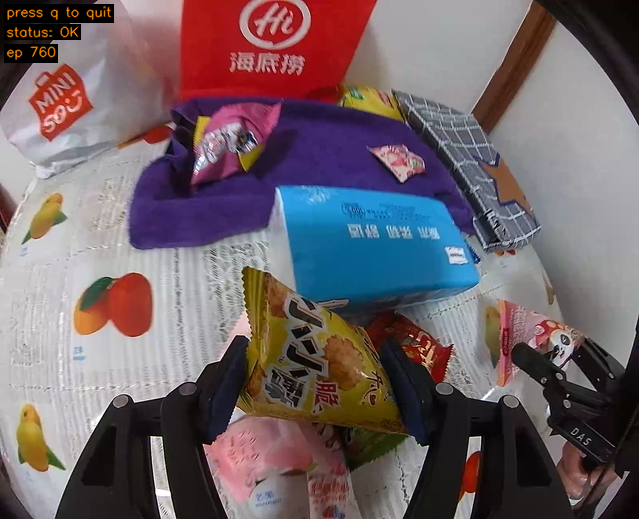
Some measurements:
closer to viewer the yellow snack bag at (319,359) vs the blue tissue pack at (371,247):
yellow snack bag
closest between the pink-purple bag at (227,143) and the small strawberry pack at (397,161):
pink-purple bag
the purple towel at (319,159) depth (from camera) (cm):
26
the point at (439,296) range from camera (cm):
18
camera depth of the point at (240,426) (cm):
12
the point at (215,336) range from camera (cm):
16
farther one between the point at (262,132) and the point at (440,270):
point at (262,132)
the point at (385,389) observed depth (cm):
8
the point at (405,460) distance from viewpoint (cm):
14
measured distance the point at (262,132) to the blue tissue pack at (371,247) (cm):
15
